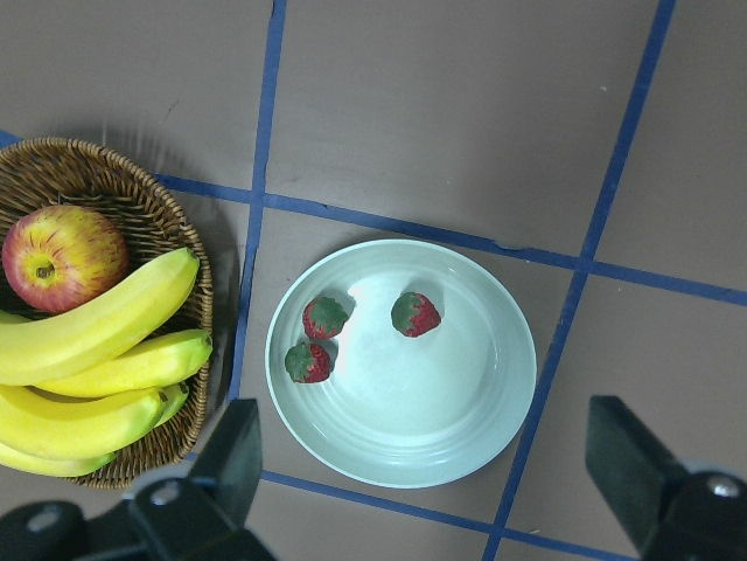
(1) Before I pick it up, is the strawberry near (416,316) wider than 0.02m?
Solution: Yes
